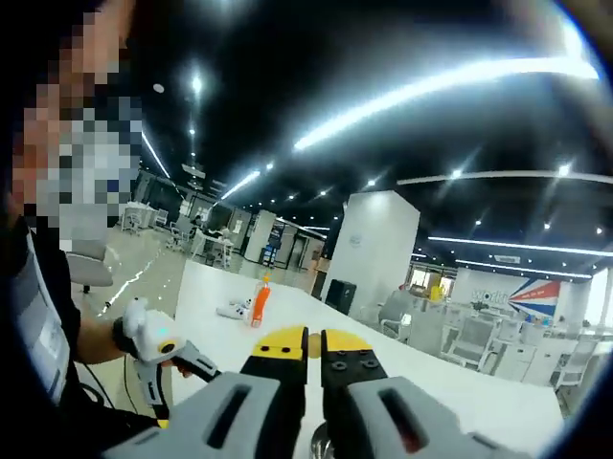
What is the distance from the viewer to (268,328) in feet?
2.67

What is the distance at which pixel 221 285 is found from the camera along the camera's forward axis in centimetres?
119.9

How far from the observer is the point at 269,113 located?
8.142 ft

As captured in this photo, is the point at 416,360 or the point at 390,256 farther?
the point at 390,256

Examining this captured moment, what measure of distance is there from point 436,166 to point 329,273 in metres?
2.60

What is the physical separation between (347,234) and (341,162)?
4.336 ft

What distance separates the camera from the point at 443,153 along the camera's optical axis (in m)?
2.15

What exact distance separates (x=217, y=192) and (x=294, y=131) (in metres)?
4.32

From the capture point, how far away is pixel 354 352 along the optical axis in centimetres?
7.9

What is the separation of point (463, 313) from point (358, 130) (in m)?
2.62

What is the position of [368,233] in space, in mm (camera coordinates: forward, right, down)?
(3327, 870, 50)

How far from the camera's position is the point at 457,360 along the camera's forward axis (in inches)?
56.19

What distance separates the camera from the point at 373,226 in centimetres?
330.2

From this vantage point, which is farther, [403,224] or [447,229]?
[447,229]

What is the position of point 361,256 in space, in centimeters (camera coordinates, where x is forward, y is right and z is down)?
(327.0, 74.5, 43.0)

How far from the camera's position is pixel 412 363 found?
726 mm

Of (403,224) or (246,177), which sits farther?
(246,177)

